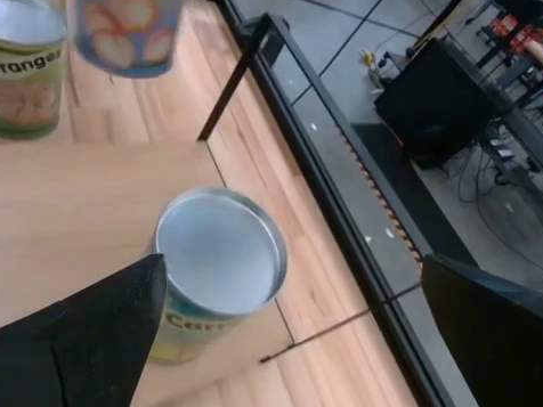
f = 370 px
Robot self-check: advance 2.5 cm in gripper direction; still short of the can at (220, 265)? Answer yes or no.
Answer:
Yes
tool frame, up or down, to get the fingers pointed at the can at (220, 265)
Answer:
Down
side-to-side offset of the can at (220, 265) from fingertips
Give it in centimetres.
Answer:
Left 3.2 cm
